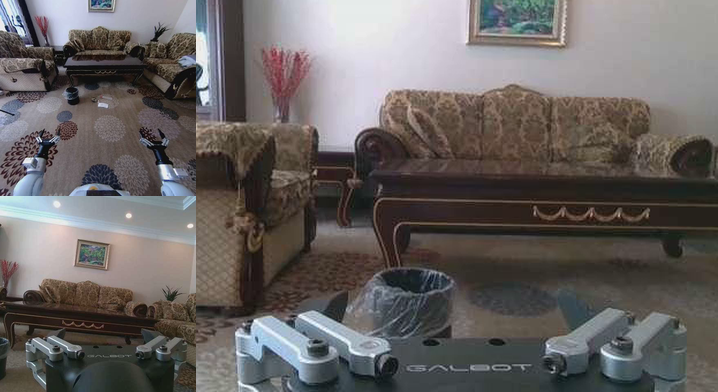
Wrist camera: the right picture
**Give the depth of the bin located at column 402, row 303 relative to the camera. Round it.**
113 cm.

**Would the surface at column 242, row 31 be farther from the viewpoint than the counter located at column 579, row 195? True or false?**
True.

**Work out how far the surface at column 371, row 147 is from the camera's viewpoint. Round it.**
283 cm.

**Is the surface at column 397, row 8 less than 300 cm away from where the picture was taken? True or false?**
False.

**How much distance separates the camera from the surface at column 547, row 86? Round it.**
378 cm.

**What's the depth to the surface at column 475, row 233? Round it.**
295 cm.

